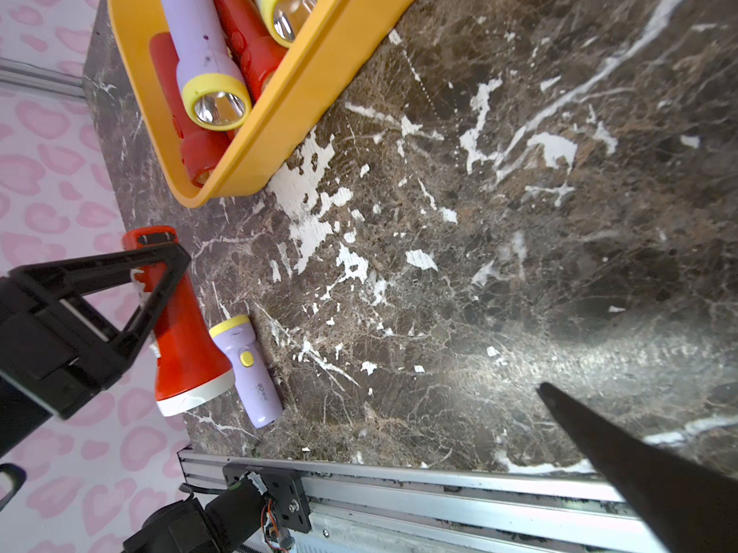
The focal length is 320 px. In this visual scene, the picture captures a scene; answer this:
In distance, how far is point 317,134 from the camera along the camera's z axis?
263 mm

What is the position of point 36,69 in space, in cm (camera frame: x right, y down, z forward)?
(-61.3, -35.9, 63.2)

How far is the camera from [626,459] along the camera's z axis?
6.1 centimetres

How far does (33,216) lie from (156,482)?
20.05 inches

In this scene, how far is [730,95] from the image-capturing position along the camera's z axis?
0.117 metres

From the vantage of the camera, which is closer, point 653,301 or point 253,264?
point 653,301

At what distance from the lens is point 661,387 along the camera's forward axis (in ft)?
0.450

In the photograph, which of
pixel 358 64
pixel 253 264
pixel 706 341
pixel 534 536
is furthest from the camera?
pixel 253 264

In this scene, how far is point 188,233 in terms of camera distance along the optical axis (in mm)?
438

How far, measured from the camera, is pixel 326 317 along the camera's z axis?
28.2cm

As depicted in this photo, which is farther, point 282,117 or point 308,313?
point 308,313

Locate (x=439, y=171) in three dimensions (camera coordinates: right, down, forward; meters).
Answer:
(0.046, -0.063, 0.200)

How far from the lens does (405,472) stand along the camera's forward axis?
240mm

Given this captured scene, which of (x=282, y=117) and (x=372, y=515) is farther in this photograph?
(x=372, y=515)

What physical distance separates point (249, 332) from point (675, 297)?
1.200ft

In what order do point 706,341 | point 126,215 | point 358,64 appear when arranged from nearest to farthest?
point 706,341 < point 358,64 < point 126,215

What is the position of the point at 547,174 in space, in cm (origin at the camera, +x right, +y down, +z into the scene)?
(9.5, -5.0, 16.1)

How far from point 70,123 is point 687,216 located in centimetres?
94.2

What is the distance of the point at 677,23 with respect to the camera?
0.125 m

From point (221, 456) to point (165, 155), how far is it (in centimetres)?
36.9

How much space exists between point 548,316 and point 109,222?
32.54 inches

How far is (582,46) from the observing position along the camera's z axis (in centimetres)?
14.7

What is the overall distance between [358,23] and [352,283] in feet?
0.532
